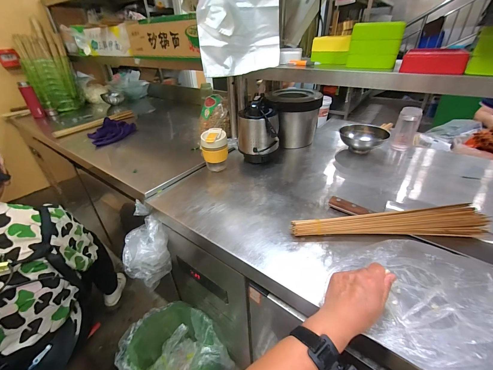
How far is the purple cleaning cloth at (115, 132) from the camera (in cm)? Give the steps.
Edges: (95, 146), (133, 122)
Real span ~ 20.0 cm
Apparent span = sqrt((133 - 95)**2 + (146 - 122)**2) = 45 px
Focal length ~ 230 px
Distance = focal length * real span / apparent span = 230 * 20.0 / 45 = 102.2 cm
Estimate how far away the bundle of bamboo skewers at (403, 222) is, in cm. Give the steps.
Edges: (291, 221), (490, 221)
Real span ~ 42.2 cm
Apparent span = 490 - 291 = 199 px
Distance = focal length * real span / apparent span = 230 * 42.2 / 199 = 48.8 cm
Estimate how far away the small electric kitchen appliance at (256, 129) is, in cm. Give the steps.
Edges: (259, 96), (260, 163)
Real span ~ 22.4 cm
Apparent span = sqrt((260 - 259)**2 + (163 - 96)**2) = 67 px
Distance = focal length * real span / apparent span = 230 * 22.4 / 67 = 76.9 cm
